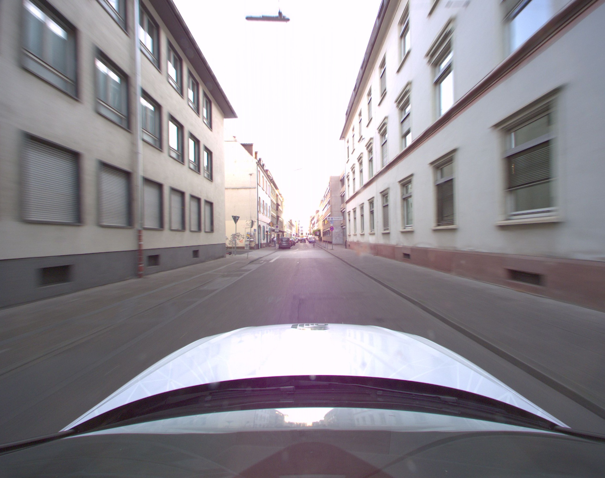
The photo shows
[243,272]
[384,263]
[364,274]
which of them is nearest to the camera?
[364,274]

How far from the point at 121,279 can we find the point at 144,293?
6.24 ft

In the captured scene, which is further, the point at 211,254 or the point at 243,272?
the point at 211,254

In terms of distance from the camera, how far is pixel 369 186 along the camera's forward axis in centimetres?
1815

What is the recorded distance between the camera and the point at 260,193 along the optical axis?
31.9 m

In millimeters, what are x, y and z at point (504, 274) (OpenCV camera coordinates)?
(5166, 959, 5924)

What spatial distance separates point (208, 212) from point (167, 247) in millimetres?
5328

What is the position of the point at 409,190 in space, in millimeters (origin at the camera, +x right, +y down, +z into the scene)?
(5545, -2499, 12234)

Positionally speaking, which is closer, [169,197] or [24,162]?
[24,162]

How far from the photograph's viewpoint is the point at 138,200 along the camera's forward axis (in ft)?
28.1

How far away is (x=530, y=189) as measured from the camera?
6099 mm

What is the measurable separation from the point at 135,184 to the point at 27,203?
3.56 metres

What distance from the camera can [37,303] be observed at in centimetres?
522

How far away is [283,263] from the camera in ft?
46.3

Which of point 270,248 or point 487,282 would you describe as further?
point 270,248

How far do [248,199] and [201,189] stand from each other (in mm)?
16054

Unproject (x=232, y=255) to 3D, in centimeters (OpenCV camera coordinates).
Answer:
(-643, 153, 1947)

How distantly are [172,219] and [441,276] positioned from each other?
1181cm

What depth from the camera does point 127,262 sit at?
8.04 meters

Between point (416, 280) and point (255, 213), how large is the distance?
25039mm

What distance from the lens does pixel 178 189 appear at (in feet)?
37.1

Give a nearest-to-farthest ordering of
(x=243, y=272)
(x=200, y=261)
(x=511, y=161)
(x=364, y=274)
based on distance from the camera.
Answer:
(x=511, y=161) < (x=364, y=274) < (x=243, y=272) < (x=200, y=261)

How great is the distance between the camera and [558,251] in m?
4.71
